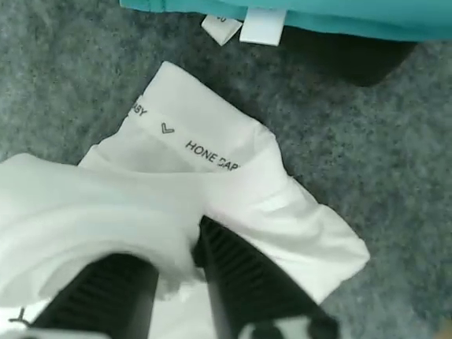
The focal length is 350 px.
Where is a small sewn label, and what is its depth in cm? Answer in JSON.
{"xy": [264, 24], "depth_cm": 12.1}
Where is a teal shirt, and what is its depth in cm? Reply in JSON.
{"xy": [387, 6], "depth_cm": 10.8}
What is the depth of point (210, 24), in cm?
16.0
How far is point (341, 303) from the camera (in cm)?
17.8
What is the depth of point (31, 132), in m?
0.175
